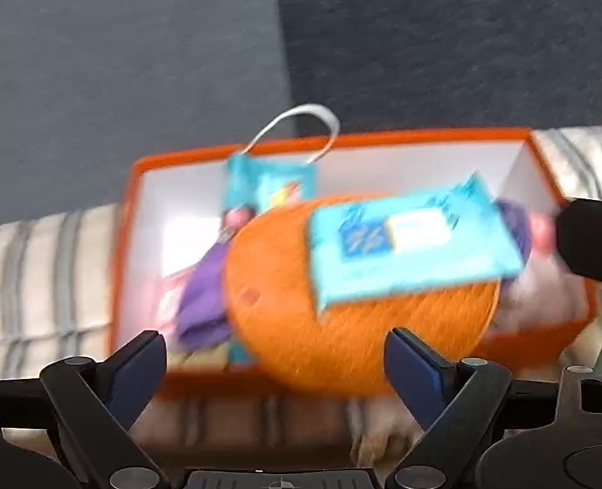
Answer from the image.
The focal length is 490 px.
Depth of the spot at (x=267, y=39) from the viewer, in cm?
38.9 centimetres
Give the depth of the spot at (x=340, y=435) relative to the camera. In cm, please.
28.9 centimetres
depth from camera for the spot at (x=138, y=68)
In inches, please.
15.0 inches
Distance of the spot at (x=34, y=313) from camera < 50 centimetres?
Yes
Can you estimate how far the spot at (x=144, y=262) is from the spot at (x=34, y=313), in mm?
133 millimetres
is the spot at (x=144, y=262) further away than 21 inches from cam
No
